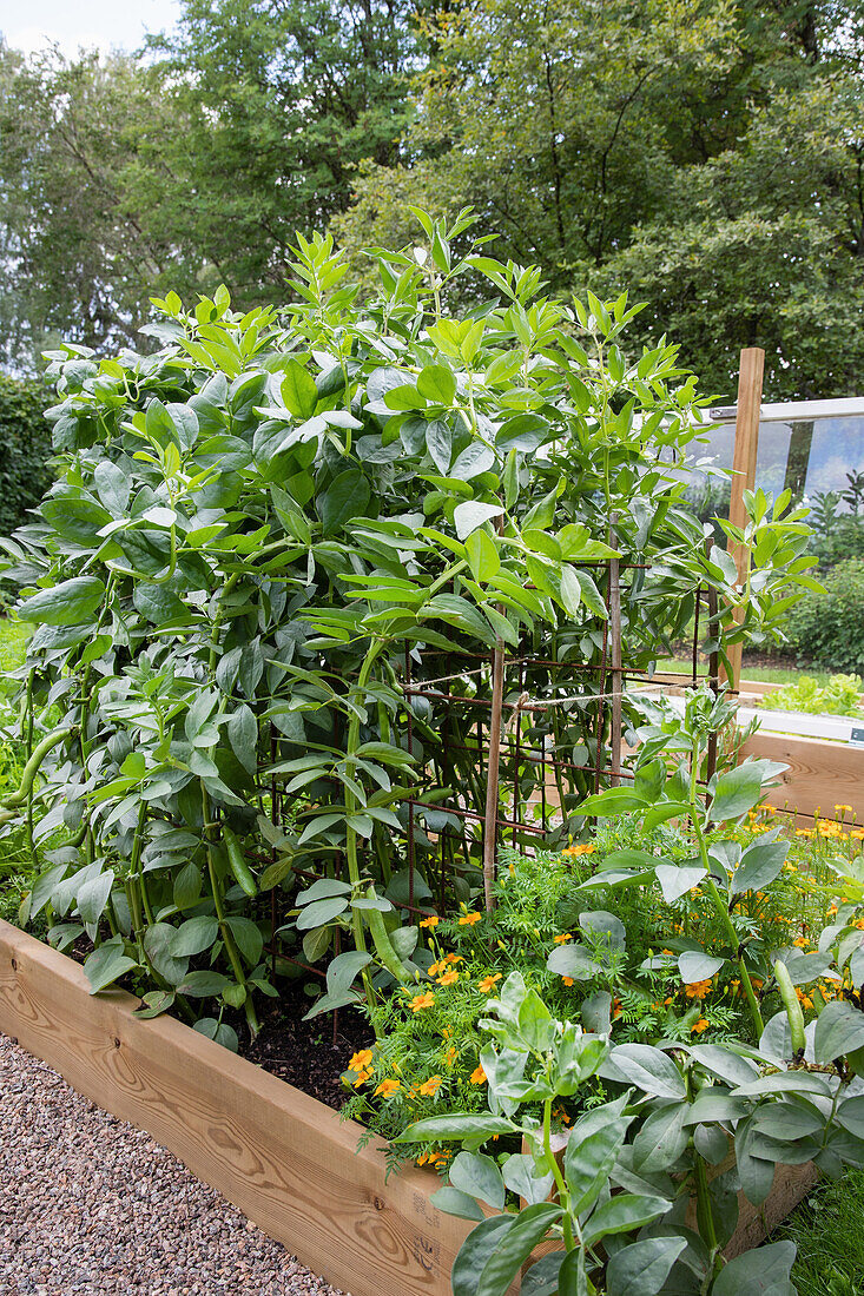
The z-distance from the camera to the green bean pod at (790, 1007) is 1.08 m.
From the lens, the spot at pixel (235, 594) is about 1.39 m away.
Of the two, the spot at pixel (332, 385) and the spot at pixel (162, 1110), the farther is the spot at pixel (162, 1110).
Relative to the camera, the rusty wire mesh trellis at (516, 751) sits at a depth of 1.56 m.
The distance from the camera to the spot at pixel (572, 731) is 1.62 m.
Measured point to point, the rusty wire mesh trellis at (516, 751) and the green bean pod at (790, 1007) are 0.58 m apart.
